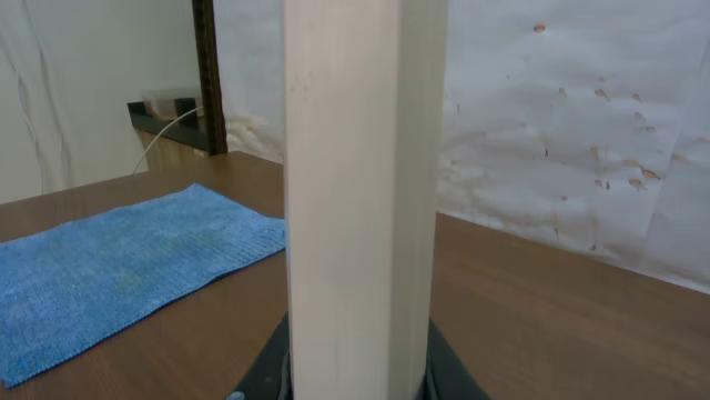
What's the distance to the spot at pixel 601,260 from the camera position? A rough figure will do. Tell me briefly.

It's about 41 cm away.

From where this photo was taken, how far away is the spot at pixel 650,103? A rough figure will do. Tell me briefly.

Roughly 35 cm.

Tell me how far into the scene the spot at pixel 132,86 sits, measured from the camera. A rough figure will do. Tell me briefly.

142 cm from the camera.

